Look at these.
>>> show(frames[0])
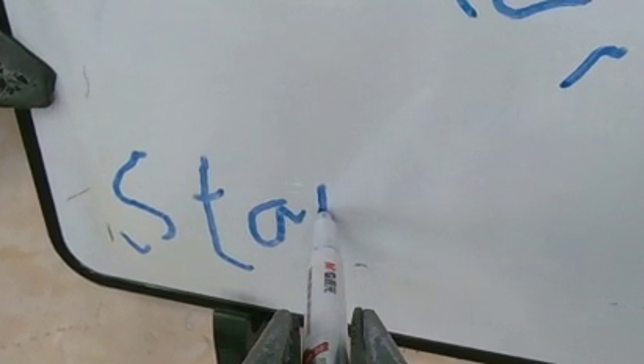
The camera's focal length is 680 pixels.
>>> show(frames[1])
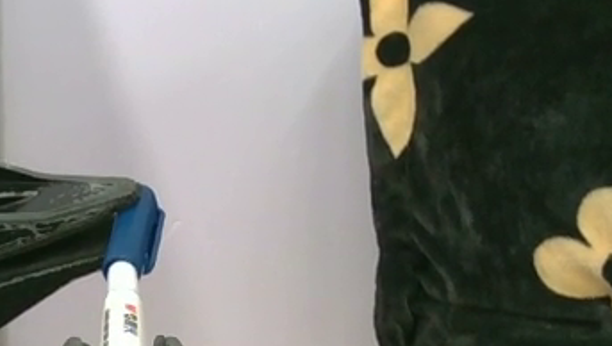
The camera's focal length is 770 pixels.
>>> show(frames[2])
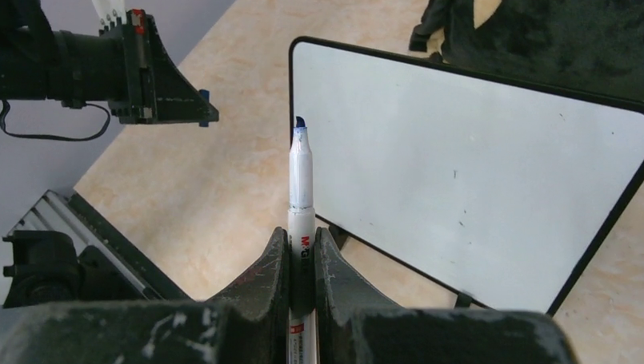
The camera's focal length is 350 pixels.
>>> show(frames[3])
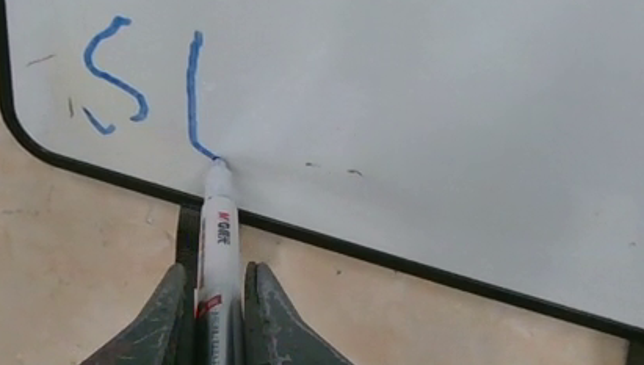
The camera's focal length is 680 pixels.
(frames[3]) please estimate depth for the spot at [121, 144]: 0.227 m
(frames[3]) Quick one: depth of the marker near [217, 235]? 0.164 m
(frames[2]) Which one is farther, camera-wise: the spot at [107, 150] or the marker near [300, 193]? the spot at [107, 150]
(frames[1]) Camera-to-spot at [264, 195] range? 0.835 m
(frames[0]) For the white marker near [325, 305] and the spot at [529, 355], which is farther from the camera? the spot at [529, 355]
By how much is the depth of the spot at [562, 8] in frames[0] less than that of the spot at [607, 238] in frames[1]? 0.332 m
